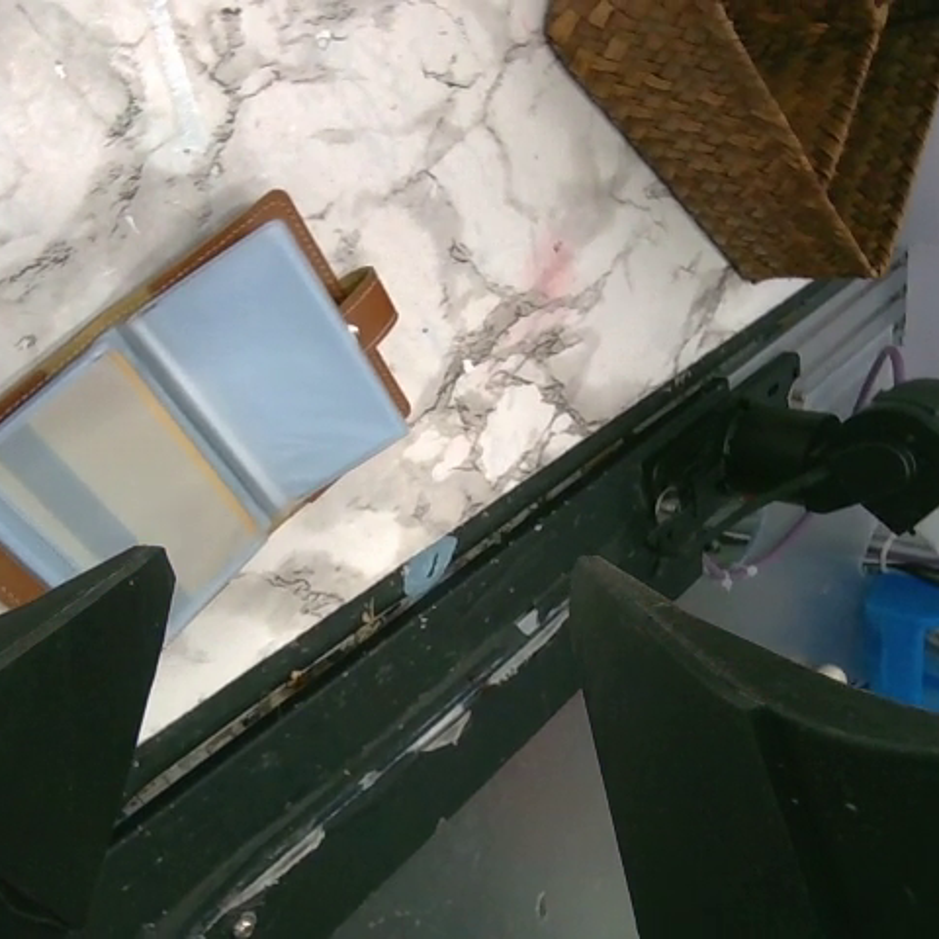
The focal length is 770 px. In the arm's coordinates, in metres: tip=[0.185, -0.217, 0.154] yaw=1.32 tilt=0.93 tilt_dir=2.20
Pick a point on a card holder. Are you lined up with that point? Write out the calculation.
Card holder: at (100, 353)
Where the gripper would land if it went straight down: (111, 475)
Gap right in the picture ≈ 0.000 m
Gap up in the picture ≈ 0.038 m
Picture right, in the arm's axes = (cos(yaw), sin(yaw)) = (cos(1.32), sin(1.32)) = (0.248, 0.969)
Picture up, in the arm's axes = (-sin(yaw), cos(yaw)) = (-0.969, 0.248)
Move = gap right × picture right + gap up × picture up = 0.000 × (0.248, 0.969) + 0.038 × (-0.969, 0.248) = (-0.037, 0.009) m
New position = tip + move = (0.185, -0.217) + (-0.037, 0.009) = (0.148, -0.208) m
Length of the move = √((-0.037)² + 0.009²) = 0.038 m
Lined up (within 0.02 m)? 0.038 ≥ 0.02, so no
